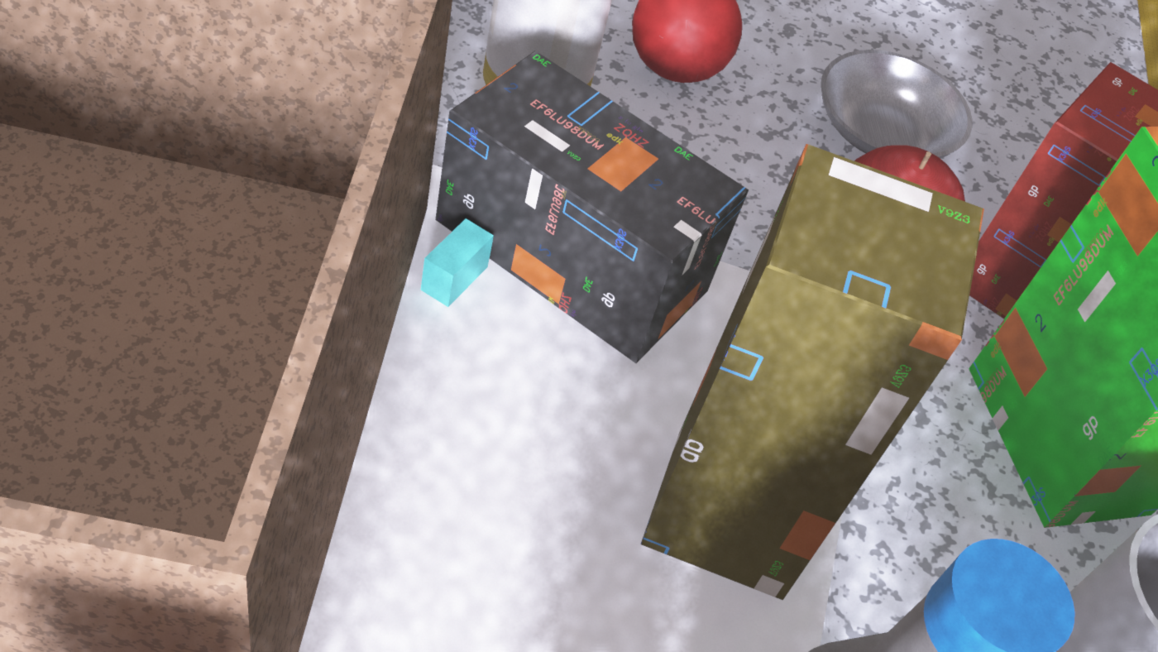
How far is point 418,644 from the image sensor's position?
0.504m

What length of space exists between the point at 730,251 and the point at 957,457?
0.520 ft

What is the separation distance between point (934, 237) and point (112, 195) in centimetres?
39.8

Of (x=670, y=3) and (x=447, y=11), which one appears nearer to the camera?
(x=447, y=11)

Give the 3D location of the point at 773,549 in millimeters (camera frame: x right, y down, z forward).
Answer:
(81, 93, 518)

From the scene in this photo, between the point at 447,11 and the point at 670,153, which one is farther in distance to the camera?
the point at 670,153

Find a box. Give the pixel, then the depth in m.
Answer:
[586,202], 0.564 m

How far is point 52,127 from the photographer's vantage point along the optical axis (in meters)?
0.627

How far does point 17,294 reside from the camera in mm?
568

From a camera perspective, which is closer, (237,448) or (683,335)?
(237,448)

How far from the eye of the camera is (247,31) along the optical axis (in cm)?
56.3

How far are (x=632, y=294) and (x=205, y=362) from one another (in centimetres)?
19.6

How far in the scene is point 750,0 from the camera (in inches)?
32.08

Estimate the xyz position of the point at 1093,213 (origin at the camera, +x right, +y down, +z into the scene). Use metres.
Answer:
(0.226, -0.049, 0.550)

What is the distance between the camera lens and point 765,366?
43.8 centimetres

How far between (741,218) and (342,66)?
23.7 centimetres

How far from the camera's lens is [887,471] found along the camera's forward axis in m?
0.602

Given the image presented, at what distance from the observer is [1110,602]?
49.4 cm
